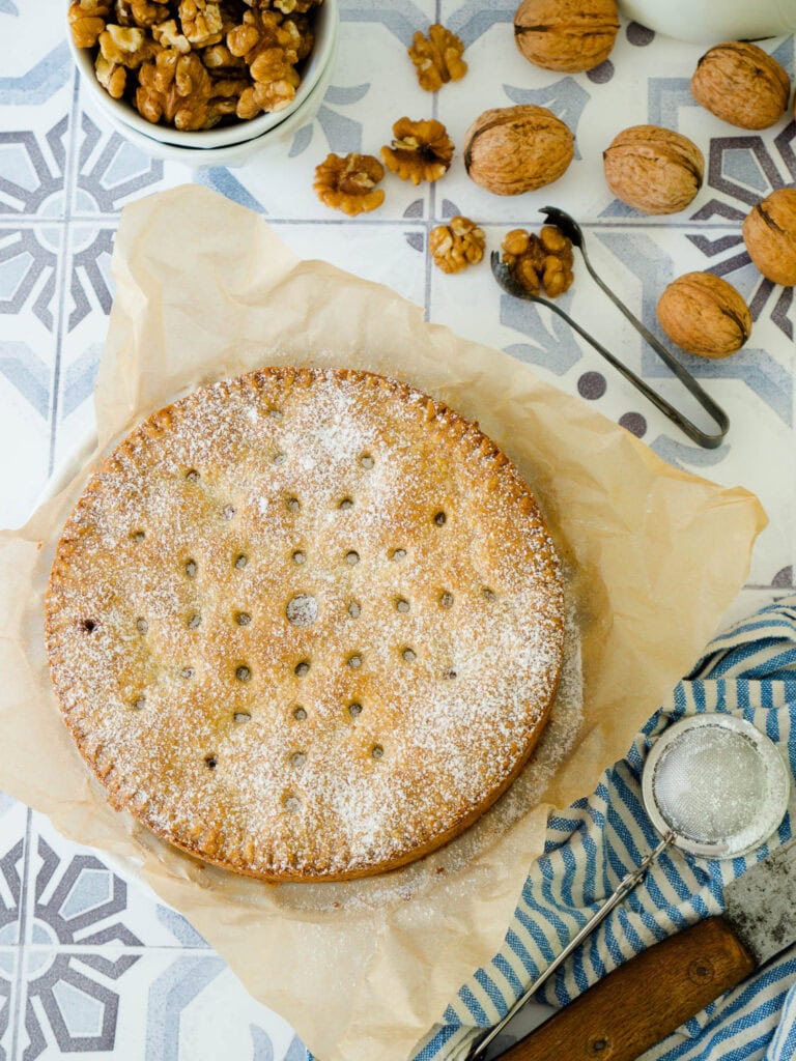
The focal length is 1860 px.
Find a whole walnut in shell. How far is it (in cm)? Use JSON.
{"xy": [517, 148], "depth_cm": 79.4}
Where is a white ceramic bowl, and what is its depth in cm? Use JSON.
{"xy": [235, 148], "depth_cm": 78.5}
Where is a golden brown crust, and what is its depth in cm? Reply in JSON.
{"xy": [305, 623], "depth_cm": 72.6}
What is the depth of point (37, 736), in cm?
74.3
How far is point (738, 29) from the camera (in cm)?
81.0
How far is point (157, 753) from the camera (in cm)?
72.0
